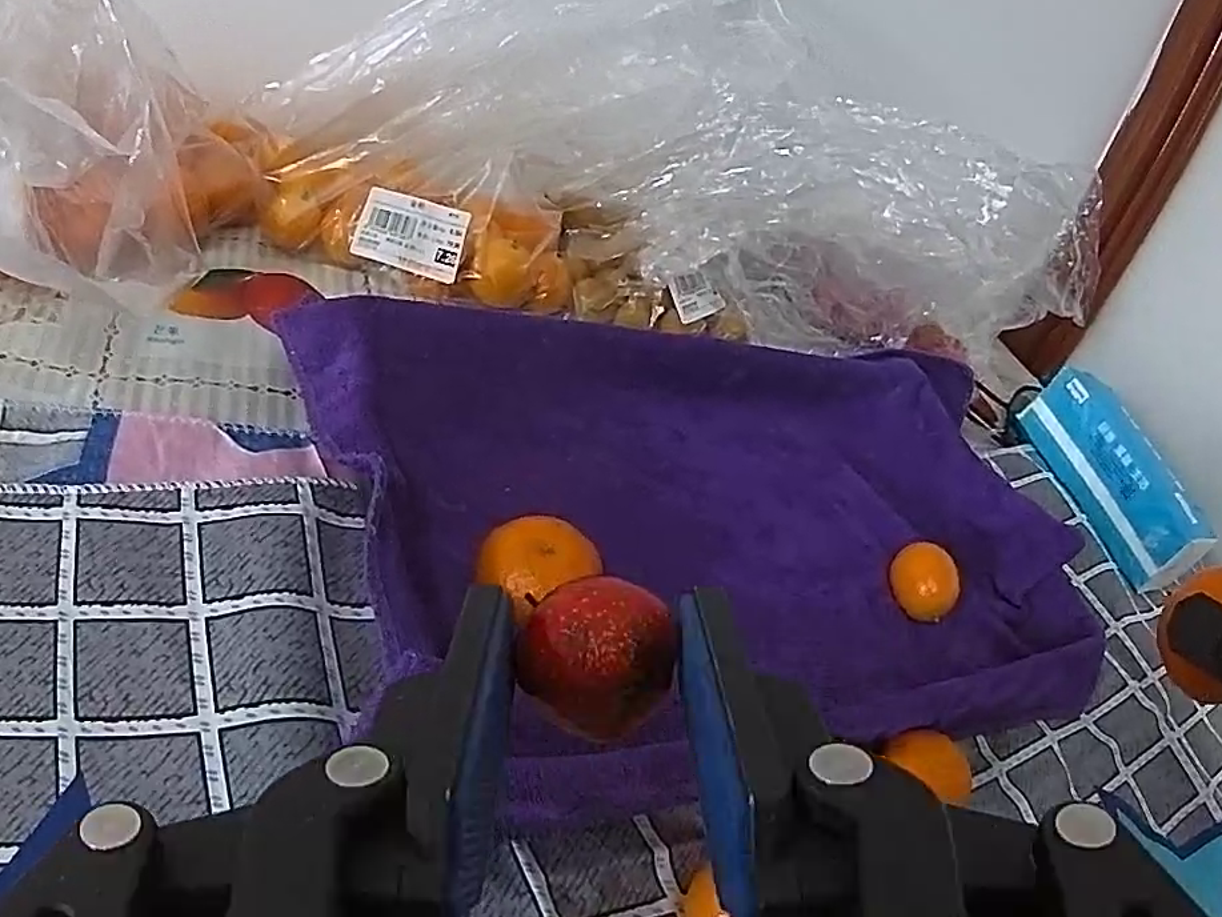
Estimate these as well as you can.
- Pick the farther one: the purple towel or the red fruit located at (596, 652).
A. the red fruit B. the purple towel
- B. the purple towel
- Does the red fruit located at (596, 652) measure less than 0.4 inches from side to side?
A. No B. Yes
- A. No
